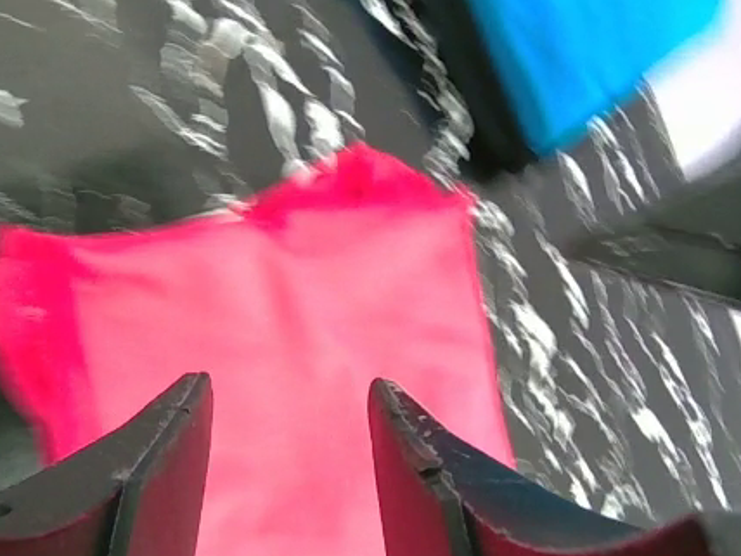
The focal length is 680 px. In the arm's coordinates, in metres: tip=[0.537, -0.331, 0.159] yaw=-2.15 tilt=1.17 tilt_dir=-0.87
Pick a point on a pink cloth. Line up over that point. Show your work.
Pink cloth: at (336, 286)
Where the gripper would land: (85, 422)
Offset right in the picture ≈ 0.098 m
Offset up in the picture ≈ 0.064 m
Picture right, in the arm's axes = (cos(yaw), sin(yaw)) = (cos(-2.15), sin(-2.15)) = (-0.547, -0.837)
Picture up, in the arm's axes = (-sin(yaw), cos(yaw)) = (0.837, -0.547)
Move = offset right * picture right + offset up * picture up = 0.098 * (-0.547, -0.837) + 0.064 * (0.837, -0.547) = (0.000, -0.117) m
Goal = tip + move = (0.537, -0.331) + (0.000, -0.117) = (0.537, -0.448) m
Distance to move = sqrt(0.000^2 + (-0.117)^2) = 0.117 m
Already lined up (within 0.02 m)? 0.117 >= 0.02, so no
